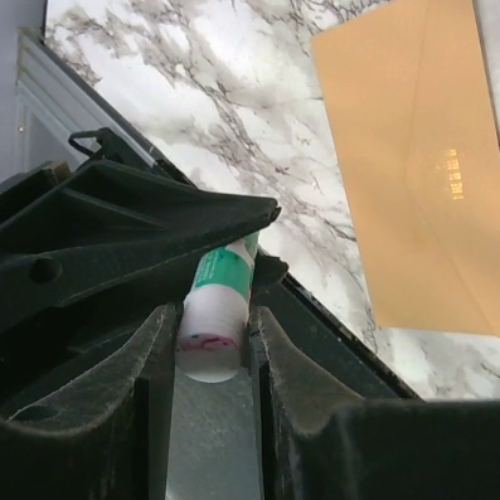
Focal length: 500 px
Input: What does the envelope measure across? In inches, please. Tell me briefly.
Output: To fit around the envelope, the fingers should spread 4.2 inches.
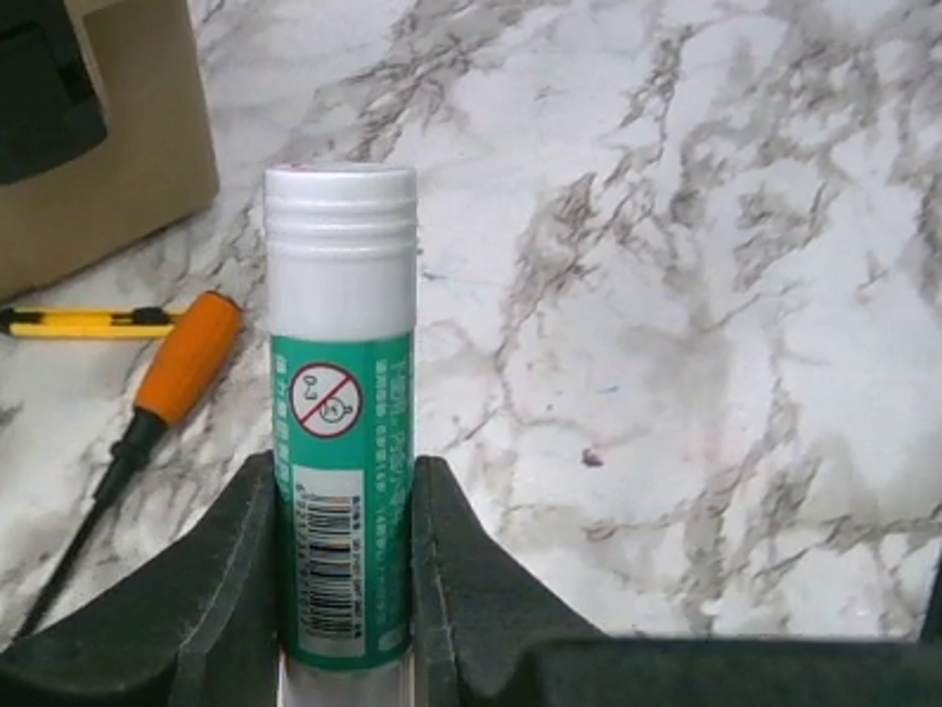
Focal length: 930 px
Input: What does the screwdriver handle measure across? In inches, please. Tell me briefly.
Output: To fit around the screwdriver handle, the fingers should spread 1.0 inches.
